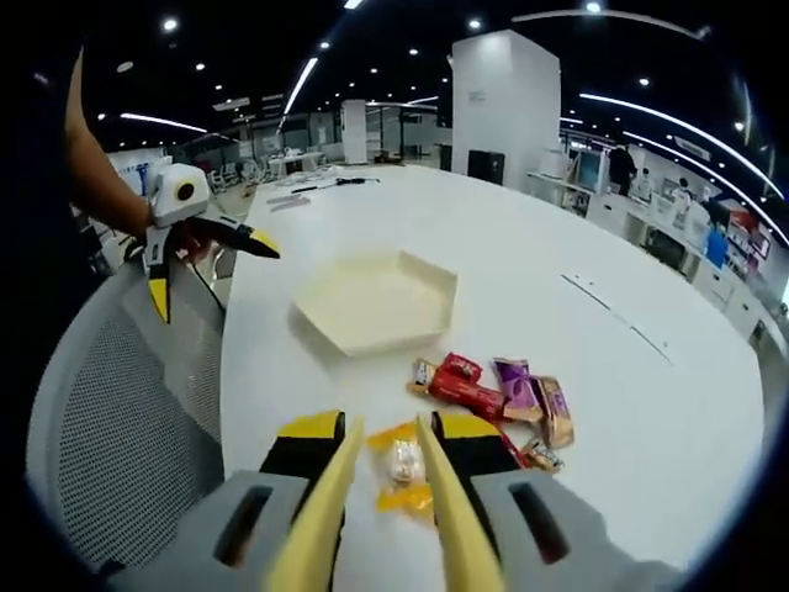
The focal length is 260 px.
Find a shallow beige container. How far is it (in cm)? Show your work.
Pixel: (390, 301)
Endpoints: (305, 315), (455, 289)
Apparent span = √((455 - 305)² + (315 - 289)²) = 152 px
Real span ≈ 20.2 cm
Distance = focal length × real span / apparent span = 260 × 20.2 / 152 = 34.6 cm
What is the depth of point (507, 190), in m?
1.090
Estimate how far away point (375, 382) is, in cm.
25.2
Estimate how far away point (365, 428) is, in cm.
20.9
